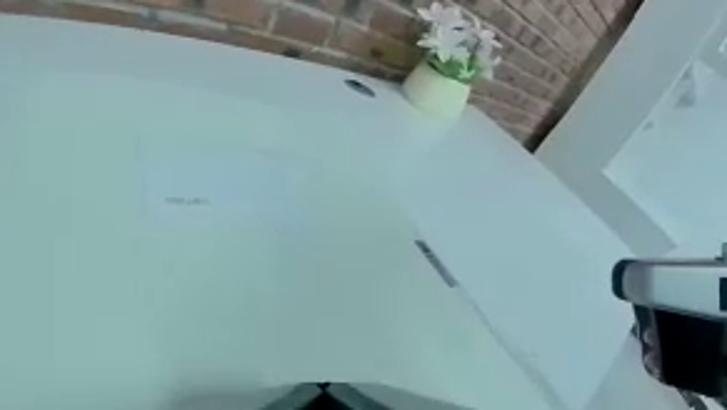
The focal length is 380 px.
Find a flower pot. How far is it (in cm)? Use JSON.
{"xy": [430, 93], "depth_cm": 67.8}
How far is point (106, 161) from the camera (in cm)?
25.7
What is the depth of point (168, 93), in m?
0.364
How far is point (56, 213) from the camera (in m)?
0.205
